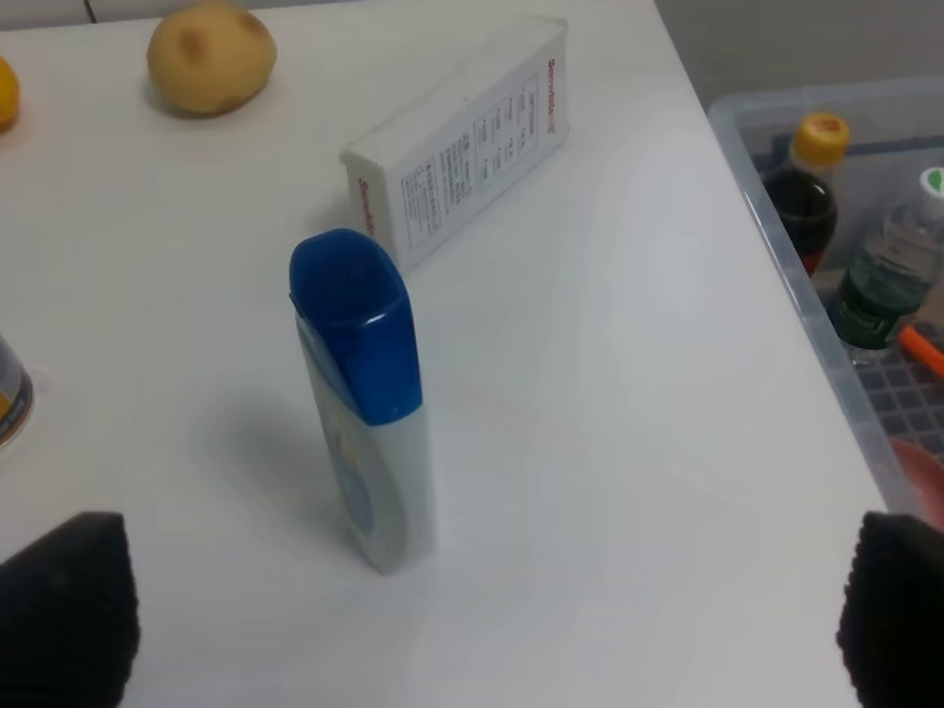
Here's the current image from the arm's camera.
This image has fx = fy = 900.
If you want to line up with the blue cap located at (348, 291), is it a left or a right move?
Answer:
left
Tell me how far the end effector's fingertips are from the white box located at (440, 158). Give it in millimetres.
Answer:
371
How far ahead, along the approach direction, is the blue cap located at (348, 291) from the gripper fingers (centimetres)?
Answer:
16.1
